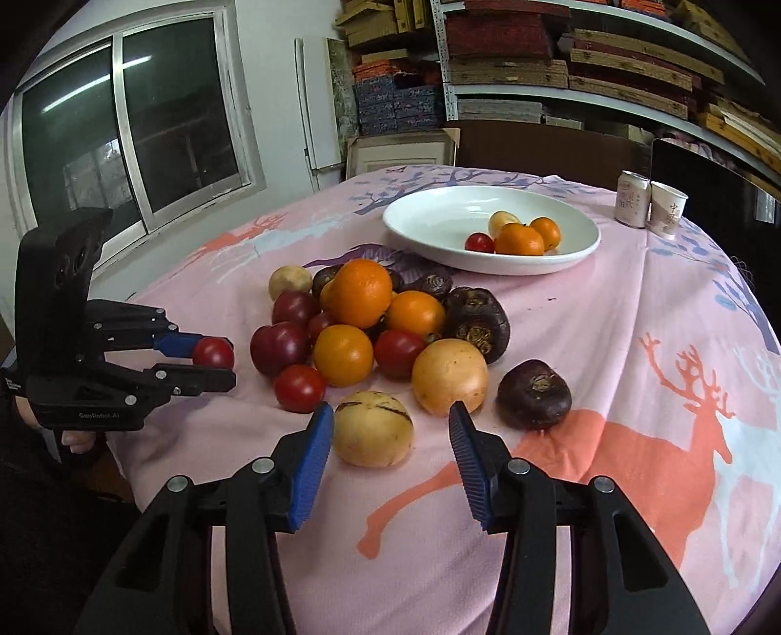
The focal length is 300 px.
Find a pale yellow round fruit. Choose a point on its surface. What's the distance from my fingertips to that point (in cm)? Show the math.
Where the fingertips would meet: at (395, 415), depth ≈ 12.9 cm
Pale yellow round fruit: at (372, 424), depth ≈ 12.9 cm
Forward = object depth - fingertip depth = 12.9 - 12.9 = 0.0 cm
Right of the fingertips ≈ -1.0 cm
Down from the fingertips ≈ 0.4 cm
Distance = √(forward² + right² + down²) = √(0.0² + (-1.0)² + 0.4²) = 1.1 cm
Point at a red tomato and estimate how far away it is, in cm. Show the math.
Position in the image: (299, 387)
Edge pixels: (294, 412), (303, 365)
Apparent size = √((303 - 294)² + (412 - 365)²) = 48 px
Real size ≈ 2.7 cm
Depth = focal length · real size / apparent size = 300 · 2.7 / 48 = 16.9 cm
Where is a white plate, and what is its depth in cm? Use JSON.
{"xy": [435, 221], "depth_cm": 37.4}
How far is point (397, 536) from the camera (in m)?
0.106
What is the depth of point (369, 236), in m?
0.380
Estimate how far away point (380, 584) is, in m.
0.088
